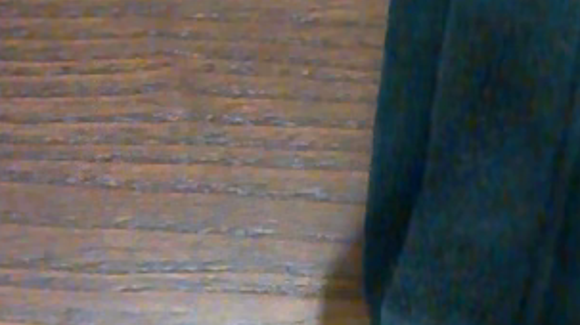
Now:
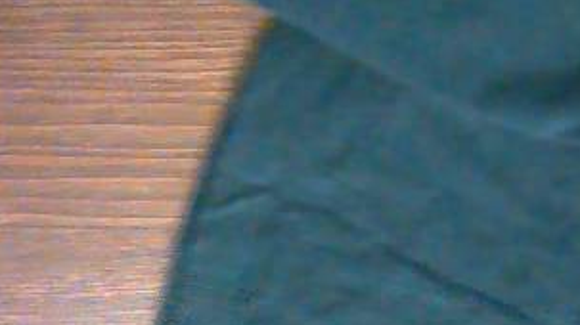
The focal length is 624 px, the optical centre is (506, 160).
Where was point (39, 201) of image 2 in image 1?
out of view
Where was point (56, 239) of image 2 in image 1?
out of view
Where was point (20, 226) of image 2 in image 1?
out of view
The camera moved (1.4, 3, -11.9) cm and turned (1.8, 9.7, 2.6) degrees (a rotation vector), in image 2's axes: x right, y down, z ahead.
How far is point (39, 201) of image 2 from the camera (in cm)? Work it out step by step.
Match in image 1: out of view, so can't triangulate
Depth ≈ 20.9 cm
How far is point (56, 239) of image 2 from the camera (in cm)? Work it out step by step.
Match in image 1: out of view, so can't triangulate
Depth ≈ 21.0 cm
